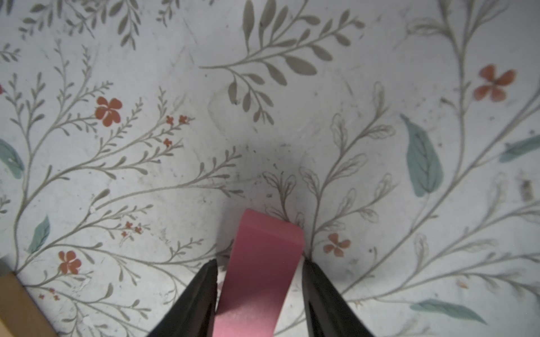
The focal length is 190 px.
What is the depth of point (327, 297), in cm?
6.8
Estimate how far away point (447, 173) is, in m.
0.082
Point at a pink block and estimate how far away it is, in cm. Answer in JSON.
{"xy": [269, 241], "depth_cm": 8.1}
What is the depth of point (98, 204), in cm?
10.4
